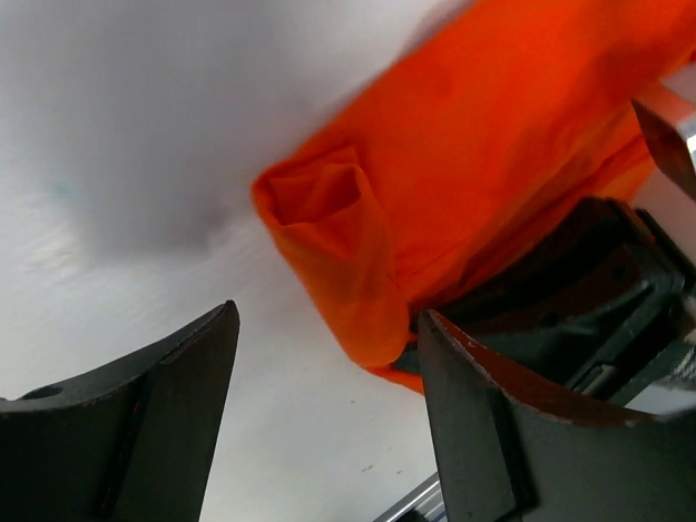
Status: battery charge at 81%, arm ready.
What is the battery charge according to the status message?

The battery charge is 81%.

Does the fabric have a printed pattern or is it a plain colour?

A plain colour

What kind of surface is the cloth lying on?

It is lying on a pale, slightly shiny flat surface.

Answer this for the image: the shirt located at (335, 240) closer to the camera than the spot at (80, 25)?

No.

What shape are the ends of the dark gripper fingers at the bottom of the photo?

Tapered and angular

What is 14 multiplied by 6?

84

